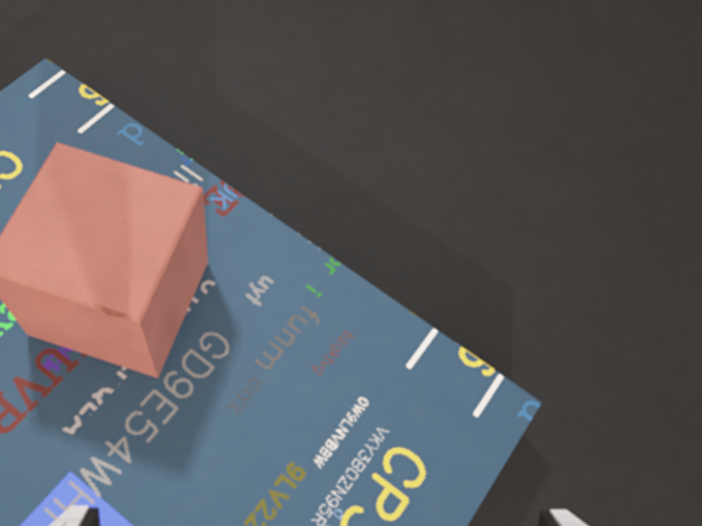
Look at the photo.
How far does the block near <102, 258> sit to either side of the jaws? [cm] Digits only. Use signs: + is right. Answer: -5.9
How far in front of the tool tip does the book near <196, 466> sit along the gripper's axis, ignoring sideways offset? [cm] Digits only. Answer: 7.0
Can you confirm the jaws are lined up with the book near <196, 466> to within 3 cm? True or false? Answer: False.
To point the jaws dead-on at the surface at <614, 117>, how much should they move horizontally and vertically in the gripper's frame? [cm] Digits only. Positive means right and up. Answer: [16.3, 7.2]
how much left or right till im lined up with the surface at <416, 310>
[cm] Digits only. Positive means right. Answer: 5.0
